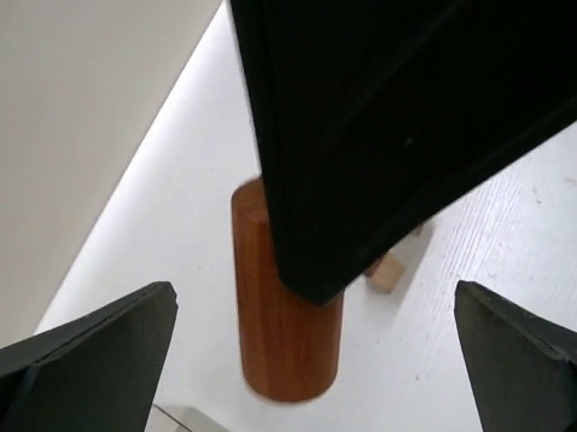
How far should you strafe to line up with the reddish-brown cylinder block in centimetres? -> 0.4 to the left
Camera distance of the reddish-brown cylinder block in centimetres? -> 12.3
